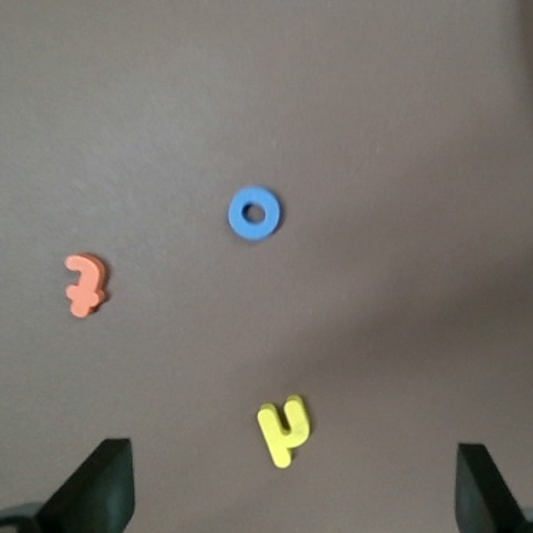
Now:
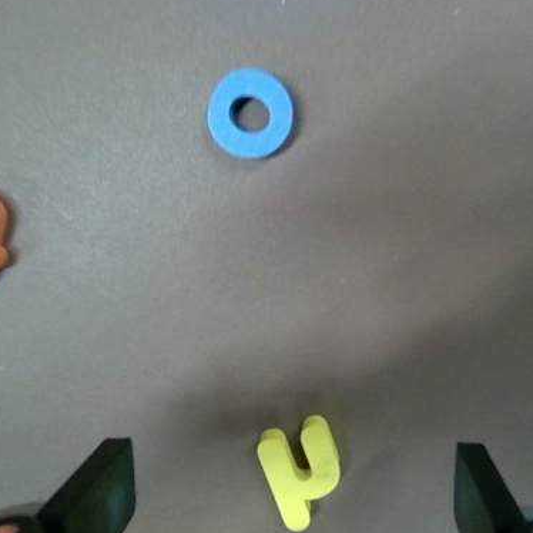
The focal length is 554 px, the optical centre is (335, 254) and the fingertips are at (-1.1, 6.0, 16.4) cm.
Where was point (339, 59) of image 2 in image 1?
[308, 179]
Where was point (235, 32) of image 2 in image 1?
[244, 163]
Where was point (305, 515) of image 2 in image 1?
[287, 457]
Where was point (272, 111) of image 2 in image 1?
[267, 211]
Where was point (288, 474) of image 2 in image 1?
[276, 432]
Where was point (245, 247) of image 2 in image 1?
[250, 290]
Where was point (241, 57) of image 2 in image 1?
[248, 178]
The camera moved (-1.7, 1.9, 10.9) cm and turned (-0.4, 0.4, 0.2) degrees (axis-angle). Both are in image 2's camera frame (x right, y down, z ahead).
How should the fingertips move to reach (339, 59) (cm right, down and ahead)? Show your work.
In image 1: (308, 179)
Lens distortion: small
With the camera's turn undone = (308, 179) rotated by (0.4, -0.4, -0.2) degrees = (304, 175)
Shift in y = 175 − 59 = 116 px
Pixels from centre = 175 − 254 = -79 px
Depth = (focal length × move down − pixels from centre × move ahead) ÷ shift = (554 × 1.9 − (-79) × 10.9) ÷ 116 = (1052.6 − (-861.1)) ÷ 116 = 1913.7 ÷ 116 = 16.5 cm
Right of the camera = (x − centre x) × depth ÷ focal length = (339 − 335) × 16.5 ÷ 554 = 0.1 cm
Down from the camera = (y − centre y) × depth ÷ focal length = (59 − 254) × 16.5 ÷ 554 = -5.8 cm
From the fingertips = (right, down, depth) − fingertips = (0.1, -5.8, 16.5) − (-1.1, 6.0, 16.4) = (1.2, -11.8, 0.1) cm
If I closed now, would that point be between the fingertips? no
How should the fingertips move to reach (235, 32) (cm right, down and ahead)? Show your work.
In image 1: (244, 163)
Lens distortion: small
With the camera's turn undone = (244, 163) rotated by (0.4, -0.4, -0.2) degrees = (240, 159)
Shift in y = 159 − 32 = 127 px
Pixels from centre = 159 − 254 = -95 px
Depth = (focal length × move down − pixels from centre × move ahead) ÷ shift = (554 × 1.9 − (-95) × 10.9) ÷ 127 = (1052.6 − (-1035.5)) ÷ 127 = 2088.1 ÷ 127 = 16.4 cm
Right of the camera = (x − centre x) × depth ÷ focal length = (235 − 335) × 16.4 ÷ 554 = -3.0 cm
Down from the camera = (y − centre y) × depth ÷ focal length = (32 − 254) × 16.4 ÷ 554 = -6.6 cm
From the fingertips = (right, down, depth) − fingertips = (-3.0, -6.6, 16.4) − (-1.1, 6.0, 16.4) = (-1.9, -12.6, 0.0) cm
If I closed now, would that point be between the fingertips? no
